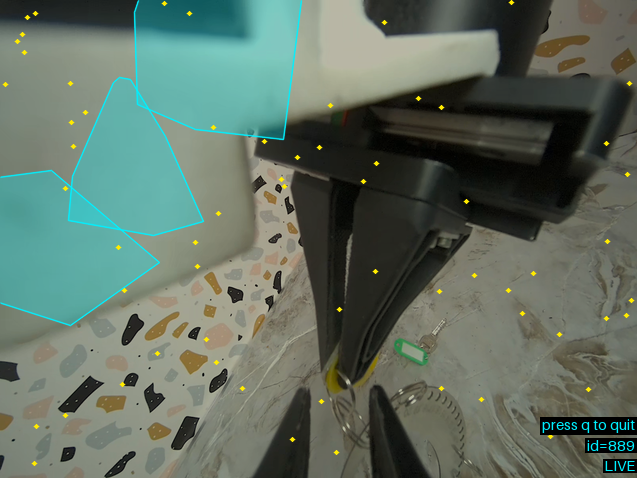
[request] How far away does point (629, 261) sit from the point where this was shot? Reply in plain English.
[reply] The camera sees point (629, 261) at a depth of 10.9 in.
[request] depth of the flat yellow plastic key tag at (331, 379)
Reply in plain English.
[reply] The flat yellow plastic key tag at (331, 379) is at a depth of 4.1 in.
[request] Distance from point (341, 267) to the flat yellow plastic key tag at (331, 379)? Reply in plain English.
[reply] Point (341, 267) lies at a distance from the flat yellow plastic key tag at (331, 379) of about 1.7 in.
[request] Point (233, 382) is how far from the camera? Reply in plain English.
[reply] Judging by eye, point (233, 382) is 21.9 in from the camera.
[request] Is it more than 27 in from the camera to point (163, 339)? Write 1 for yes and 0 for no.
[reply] 0
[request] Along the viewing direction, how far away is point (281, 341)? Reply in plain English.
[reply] The range from the camera to point (281, 341) is 21.7 in.
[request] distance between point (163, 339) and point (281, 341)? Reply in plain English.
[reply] Measured point to point, point (163, 339) and point (281, 341) are 9.0 in apart.
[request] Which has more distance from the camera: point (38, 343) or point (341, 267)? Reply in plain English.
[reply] Checking point (341, 267) against point (38, 343), the farther from the camera turns out to be point (38, 343).
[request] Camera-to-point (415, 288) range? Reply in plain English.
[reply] The camera sees point (415, 288) at a depth of 4.3 in.
